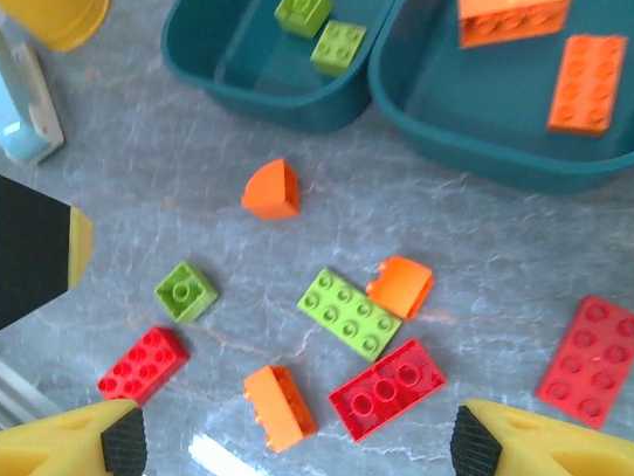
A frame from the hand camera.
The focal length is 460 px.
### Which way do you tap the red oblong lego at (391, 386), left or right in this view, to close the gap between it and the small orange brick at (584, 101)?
right

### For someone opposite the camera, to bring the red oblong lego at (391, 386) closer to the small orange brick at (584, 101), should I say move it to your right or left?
left

